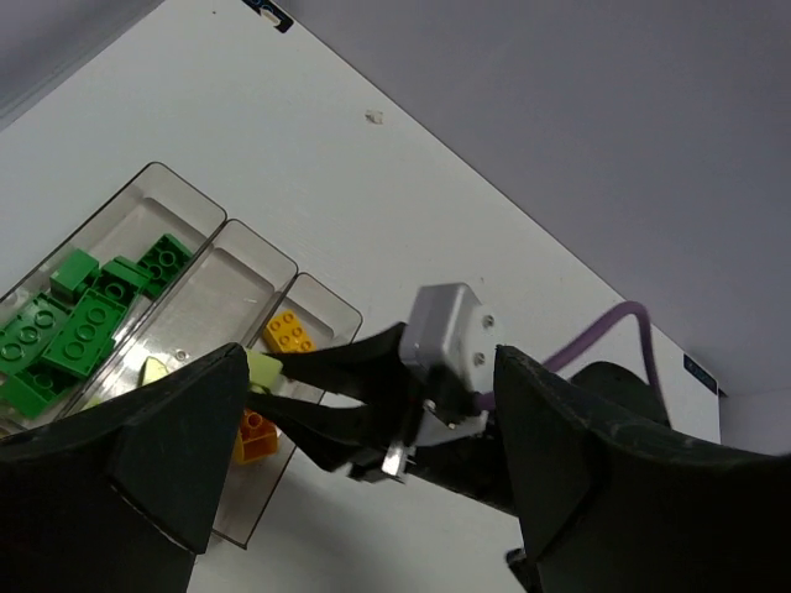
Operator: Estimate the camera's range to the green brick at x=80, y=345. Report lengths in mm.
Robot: 352 millimeters
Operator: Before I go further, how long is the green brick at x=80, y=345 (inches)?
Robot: 2.6 inches
